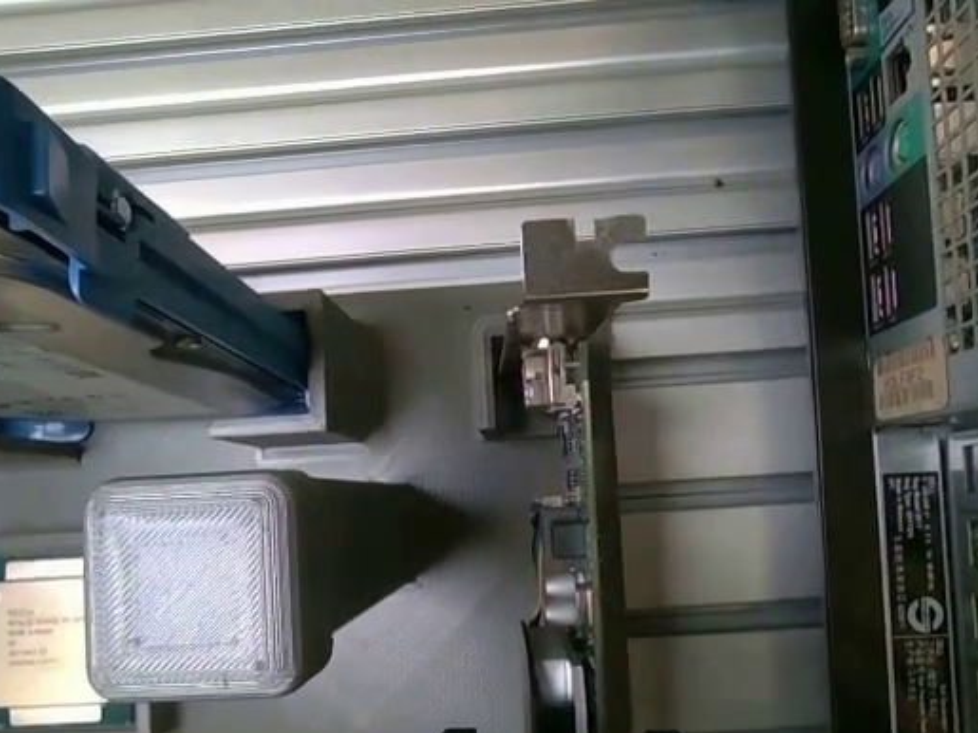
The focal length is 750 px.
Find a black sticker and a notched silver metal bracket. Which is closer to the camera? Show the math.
Black sticker: at (923, 639), depth ~ 20.8 cm
Notched silver metal bracket: at (576, 287), depth ~ 11.2 cm
Depths: 11.2 < 20.8
Closer to the camera: notched silver metal bracket
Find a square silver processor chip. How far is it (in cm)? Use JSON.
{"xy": [40, 639], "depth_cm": 22.1}
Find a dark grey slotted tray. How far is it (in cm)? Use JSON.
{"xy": [430, 667], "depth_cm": 23.0}
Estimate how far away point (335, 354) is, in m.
0.205
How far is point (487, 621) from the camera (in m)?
0.230
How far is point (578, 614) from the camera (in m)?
0.160
